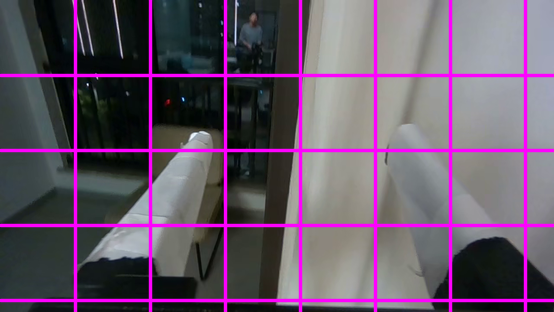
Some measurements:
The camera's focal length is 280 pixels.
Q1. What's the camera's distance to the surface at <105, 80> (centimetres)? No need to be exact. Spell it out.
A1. Two hundred one centimetres.

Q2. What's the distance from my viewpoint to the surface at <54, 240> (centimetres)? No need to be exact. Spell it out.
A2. One hundred eighty-six centimetres.

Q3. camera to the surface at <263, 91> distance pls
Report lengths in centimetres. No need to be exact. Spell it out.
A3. One hundred ninety-six centimetres.

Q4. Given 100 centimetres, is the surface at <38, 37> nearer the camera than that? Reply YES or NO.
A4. NO.

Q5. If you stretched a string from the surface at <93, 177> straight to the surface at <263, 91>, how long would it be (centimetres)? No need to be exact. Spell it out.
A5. One hundred fifty-five centimetres.

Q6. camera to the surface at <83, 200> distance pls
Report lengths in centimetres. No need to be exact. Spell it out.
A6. Two hundred twenty-two centimetres.

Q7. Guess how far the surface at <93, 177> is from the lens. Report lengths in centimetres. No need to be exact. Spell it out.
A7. Two hundred twenty-two centimetres.

